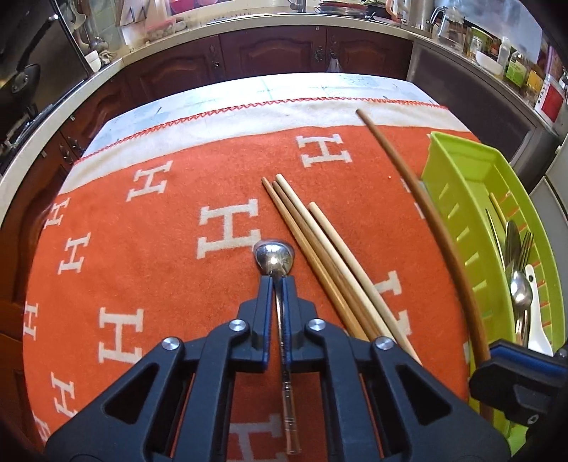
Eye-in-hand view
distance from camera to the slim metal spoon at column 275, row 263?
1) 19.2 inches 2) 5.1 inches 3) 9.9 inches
2) 5.1 inches

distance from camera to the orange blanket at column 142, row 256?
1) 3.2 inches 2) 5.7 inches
2) 5.7 inches

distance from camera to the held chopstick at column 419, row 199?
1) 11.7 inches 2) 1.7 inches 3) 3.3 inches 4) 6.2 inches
4) 6.2 inches

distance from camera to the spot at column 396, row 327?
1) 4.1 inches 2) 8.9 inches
1) 4.1 inches

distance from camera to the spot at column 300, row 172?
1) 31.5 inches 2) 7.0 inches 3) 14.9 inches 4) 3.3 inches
2) 7.0 inches

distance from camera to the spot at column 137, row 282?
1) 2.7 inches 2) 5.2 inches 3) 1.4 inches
2) 5.2 inches

